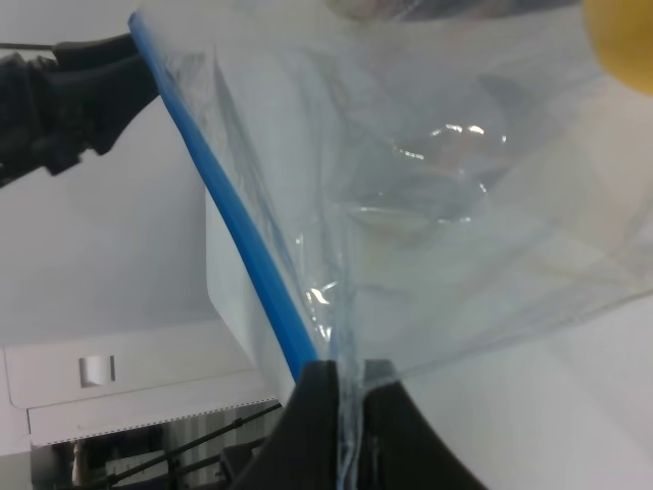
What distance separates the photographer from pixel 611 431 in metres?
0.090

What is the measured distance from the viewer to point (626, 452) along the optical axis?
86 mm

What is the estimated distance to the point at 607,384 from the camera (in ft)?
0.845

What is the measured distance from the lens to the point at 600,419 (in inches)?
3.70

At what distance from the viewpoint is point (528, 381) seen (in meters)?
0.292

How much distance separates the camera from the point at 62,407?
1.311m
